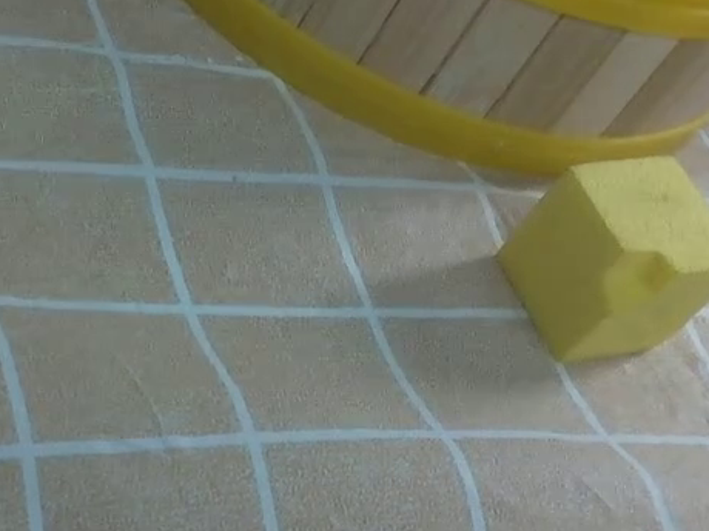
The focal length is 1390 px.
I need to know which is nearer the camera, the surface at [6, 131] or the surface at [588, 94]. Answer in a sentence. Comparing the surface at [6, 131] and the surface at [588, 94], the smaller distance from the camera belongs to the surface at [6, 131].
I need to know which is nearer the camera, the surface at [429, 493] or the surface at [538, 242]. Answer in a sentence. Comparing the surface at [429, 493] and the surface at [538, 242], the smaller distance from the camera belongs to the surface at [429, 493].
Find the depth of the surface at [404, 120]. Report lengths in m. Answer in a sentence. In this image, the depth of the surface at [404, 120] is roughly 0.377 m.
